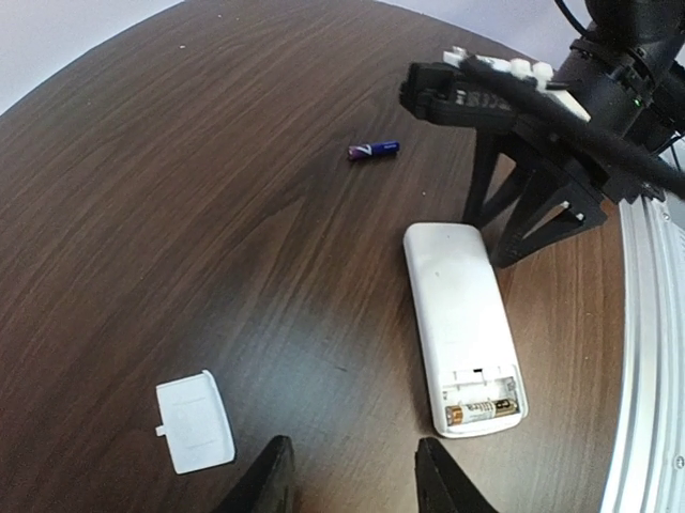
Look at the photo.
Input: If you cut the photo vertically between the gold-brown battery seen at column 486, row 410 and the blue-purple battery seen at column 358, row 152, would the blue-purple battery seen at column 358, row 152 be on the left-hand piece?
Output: yes
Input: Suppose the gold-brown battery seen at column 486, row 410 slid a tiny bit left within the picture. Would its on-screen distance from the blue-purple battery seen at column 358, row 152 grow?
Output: no
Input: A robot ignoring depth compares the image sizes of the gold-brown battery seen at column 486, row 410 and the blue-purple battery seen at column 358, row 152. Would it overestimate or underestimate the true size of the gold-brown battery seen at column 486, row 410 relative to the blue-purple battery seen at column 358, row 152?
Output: overestimate
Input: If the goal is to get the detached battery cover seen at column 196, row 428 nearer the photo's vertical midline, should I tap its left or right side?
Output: left
